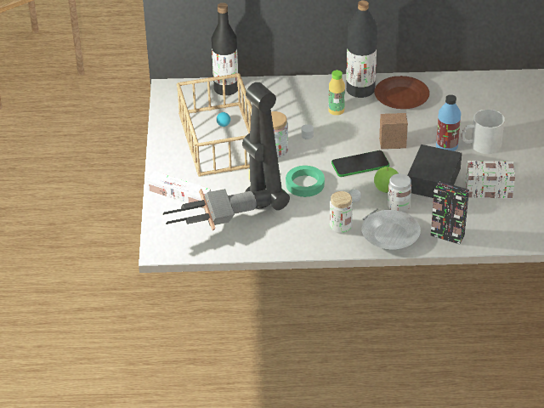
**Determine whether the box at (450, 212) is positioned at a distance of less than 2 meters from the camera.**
Nope.

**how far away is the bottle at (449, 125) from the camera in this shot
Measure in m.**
4.03 meters.

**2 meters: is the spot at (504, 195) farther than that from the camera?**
Yep.

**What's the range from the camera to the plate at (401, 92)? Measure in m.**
Close to 4.31 meters.

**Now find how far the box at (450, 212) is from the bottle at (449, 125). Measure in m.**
roughly 0.38 meters

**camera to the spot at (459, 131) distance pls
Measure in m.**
Approximately 4.07 meters.

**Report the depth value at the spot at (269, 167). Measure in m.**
The camera is 3.82 meters from the spot at (269, 167).

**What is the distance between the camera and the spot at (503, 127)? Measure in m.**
4.06 meters, roughly.

